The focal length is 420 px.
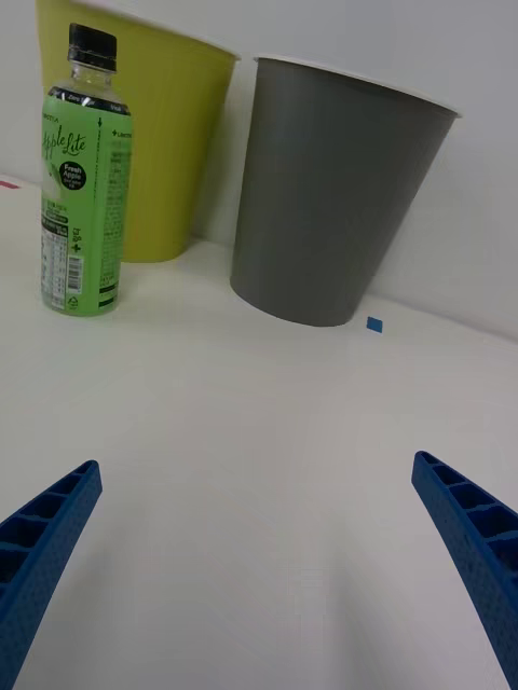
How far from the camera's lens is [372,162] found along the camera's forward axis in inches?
14.19

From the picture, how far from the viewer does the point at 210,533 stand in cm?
21.8

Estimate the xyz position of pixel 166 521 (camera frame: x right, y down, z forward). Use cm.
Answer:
(-4.7, 9.0, 21.7)

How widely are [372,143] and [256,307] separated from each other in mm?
195

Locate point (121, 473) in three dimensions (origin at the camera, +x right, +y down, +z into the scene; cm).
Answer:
(-7.6, 7.1, 23.4)

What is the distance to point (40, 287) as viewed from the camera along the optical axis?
385mm

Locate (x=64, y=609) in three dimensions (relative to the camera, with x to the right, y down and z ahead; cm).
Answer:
(-7.9, 10.8, 17.1)

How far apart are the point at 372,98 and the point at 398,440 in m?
0.27

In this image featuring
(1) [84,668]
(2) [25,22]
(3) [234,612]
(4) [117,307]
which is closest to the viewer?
(1) [84,668]

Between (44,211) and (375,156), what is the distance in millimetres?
271

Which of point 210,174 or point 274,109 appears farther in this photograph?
point 210,174

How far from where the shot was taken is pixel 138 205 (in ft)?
1.46

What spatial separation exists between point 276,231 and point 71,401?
0.810 feet

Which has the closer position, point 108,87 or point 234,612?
point 234,612

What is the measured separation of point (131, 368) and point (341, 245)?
22.7 centimetres

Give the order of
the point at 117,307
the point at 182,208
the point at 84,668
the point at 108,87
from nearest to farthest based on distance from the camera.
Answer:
the point at 84,668 < the point at 108,87 < the point at 117,307 < the point at 182,208

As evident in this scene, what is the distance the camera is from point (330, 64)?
1.594ft

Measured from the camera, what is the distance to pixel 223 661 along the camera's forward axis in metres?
0.17

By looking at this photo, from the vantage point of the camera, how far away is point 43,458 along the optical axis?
0.754 ft

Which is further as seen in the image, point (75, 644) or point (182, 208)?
point (182, 208)

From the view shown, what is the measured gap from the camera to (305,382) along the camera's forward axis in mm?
361

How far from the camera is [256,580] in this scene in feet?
0.66

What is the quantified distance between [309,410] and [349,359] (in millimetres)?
108
